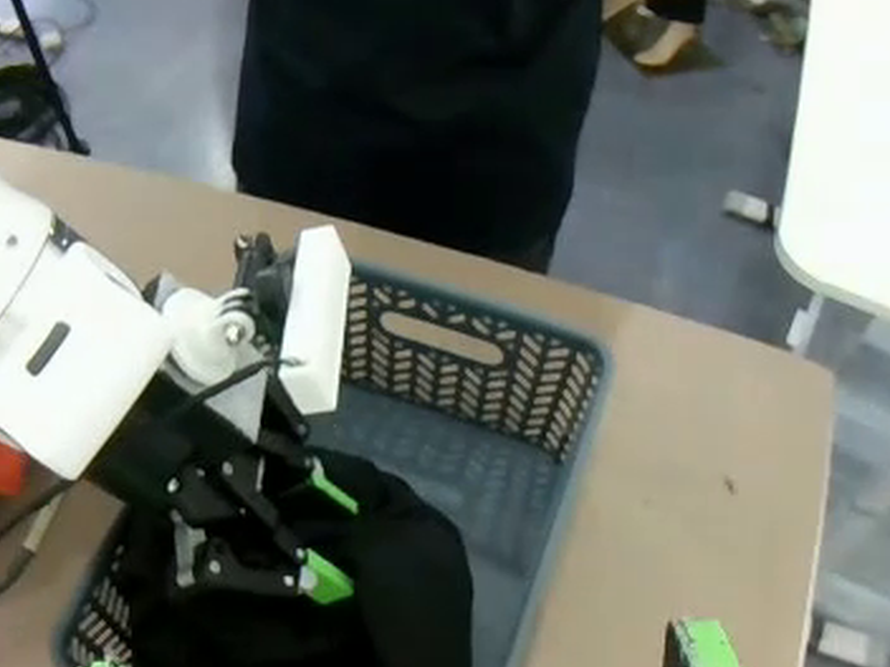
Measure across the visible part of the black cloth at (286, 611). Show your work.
Actual span ≈ 18.2 cm
Edge pixels: (130, 622), (471, 599)
Apparent span = √((471 - 130)² + (622 - 599)²) = 342 px
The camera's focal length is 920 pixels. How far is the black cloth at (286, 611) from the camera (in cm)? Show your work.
Depth = focal length · actual span / apparent span = 920 · 18.2 / 342 = 49.0 cm
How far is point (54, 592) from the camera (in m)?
0.56
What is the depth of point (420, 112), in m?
0.73
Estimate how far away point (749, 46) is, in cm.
249.1
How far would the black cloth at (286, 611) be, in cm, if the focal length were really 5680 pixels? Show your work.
Depth = focal length · actual span / apparent span = 5680 · 18.2 / 342 = 302.3 cm
